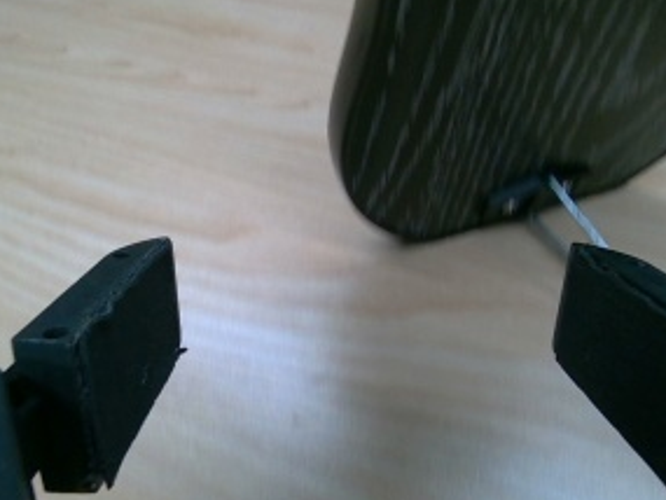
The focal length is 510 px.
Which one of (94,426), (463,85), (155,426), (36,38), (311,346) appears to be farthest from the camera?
(36,38)

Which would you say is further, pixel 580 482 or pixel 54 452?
pixel 580 482

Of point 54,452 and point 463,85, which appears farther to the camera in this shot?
point 463,85

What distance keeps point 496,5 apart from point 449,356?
112 mm

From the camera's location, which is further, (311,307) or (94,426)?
(311,307)

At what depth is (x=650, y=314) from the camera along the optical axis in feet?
0.251

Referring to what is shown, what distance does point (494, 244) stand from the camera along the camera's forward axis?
0.705 ft

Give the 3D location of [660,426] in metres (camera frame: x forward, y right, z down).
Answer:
(0.075, 0.048, 0.026)

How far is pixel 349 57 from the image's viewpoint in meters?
0.128

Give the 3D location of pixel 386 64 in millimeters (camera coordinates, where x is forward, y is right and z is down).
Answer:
(125, 13, -46)

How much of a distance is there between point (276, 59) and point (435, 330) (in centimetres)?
20.7

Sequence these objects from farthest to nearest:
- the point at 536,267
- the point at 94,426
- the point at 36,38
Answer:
the point at 36,38, the point at 536,267, the point at 94,426

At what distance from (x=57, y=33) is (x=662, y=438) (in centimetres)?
38.6

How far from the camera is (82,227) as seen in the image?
0.711ft

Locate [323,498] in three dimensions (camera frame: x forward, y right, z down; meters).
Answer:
(0.147, -0.003, 0.073)

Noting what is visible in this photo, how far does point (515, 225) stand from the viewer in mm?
222

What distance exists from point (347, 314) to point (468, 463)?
65mm

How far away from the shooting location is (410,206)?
0.184 metres

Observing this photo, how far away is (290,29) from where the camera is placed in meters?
0.339

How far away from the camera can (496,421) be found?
0.164m

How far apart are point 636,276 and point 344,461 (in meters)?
0.103

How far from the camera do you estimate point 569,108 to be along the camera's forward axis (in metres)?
0.168

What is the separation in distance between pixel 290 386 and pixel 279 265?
5.3 centimetres
